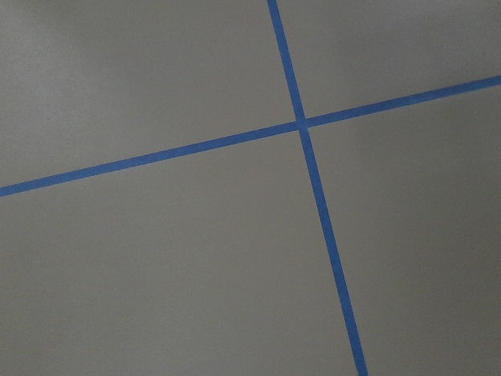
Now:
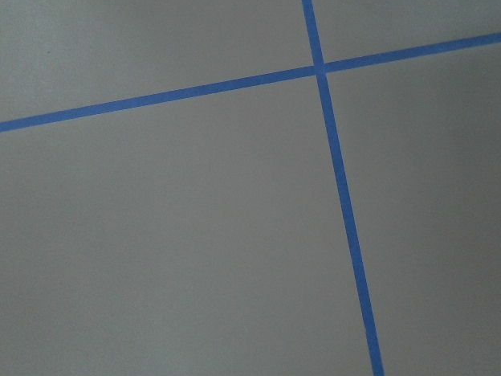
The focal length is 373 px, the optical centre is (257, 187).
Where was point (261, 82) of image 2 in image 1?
[247, 139]
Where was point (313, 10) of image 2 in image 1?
[293, 69]
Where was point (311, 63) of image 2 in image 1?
[294, 120]
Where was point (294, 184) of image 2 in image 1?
[283, 234]
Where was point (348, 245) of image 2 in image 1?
[337, 290]
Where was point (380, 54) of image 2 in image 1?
[358, 107]
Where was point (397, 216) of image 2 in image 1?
[383, 260]
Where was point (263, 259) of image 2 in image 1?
[257, 307]
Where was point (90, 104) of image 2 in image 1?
[88, 166]
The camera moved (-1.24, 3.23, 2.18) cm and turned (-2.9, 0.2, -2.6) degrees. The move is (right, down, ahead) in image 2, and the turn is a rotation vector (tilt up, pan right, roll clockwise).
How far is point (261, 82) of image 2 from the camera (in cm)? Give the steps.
In image 1: (247, 139)
Lens distortion: small
With the camera's turn undone = (247, 139) rotated by (2.9, -0.2, 2.6) degrees = (248, 119)
Shift in y = 119 - 82 = 37 px
Pixels from centre = 119 - 187 = -68 px
Depth = (focal length * move down - pixels from centre * move ahead) / shift = (373 * 3.23 - (-68) * 2.18) / 37 = (1204.79 - (-148.24)) / 37 = 1353.03 / 37 = 36.6 cm
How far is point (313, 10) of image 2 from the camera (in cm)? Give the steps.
In image 1: (293, 69)
Lens distortion: small
With the camera's turn undone = (293, 69) rotated by (2.9, -0.2, 2.6) degrees = (298, 50)
Shift in y = 50 - 10 = 40 px
Pixels from centre = 50 - 187 = -137 px
Depth = (focal length * move down - pixels from centre * move ahead) / shift = (373 * 3.23 - (-137) * 2.18) / 40 = (1204.79 - (-298.66)) / 40 = 1503.45 / 40 = 37.6 cm
